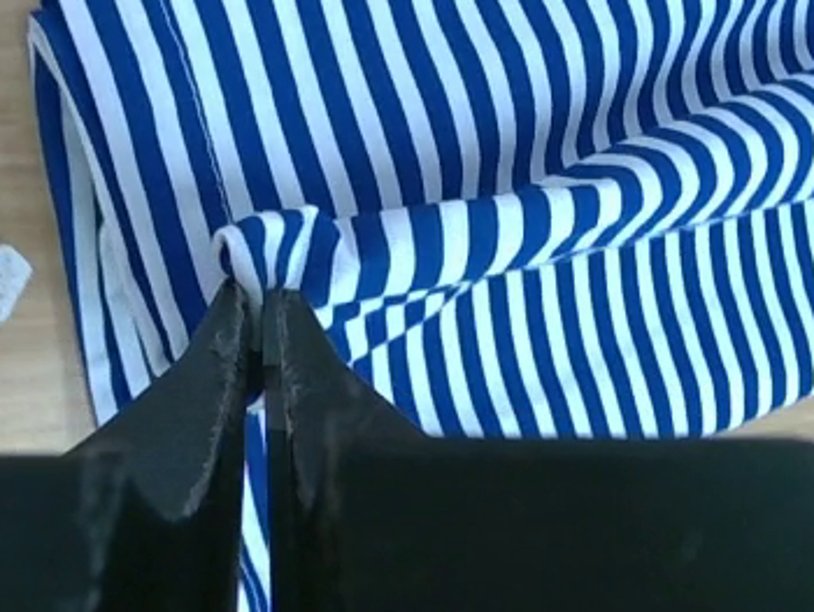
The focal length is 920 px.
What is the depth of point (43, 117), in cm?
17.9
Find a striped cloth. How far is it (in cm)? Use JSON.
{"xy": [636, 154], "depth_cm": 20.6}
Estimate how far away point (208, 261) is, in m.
0.181
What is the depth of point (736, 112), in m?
0.214
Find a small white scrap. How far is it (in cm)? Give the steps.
Pixel: (10, 271)
Edge pixels: (9, 245), (9, 317)
Apparent size = 317 - 245 = 72 px
Physical size: about 1.5 cm
Distance from the camera = focal length * physical size / apparent size = 920 * 1.5 / 72 = 19.2 cm
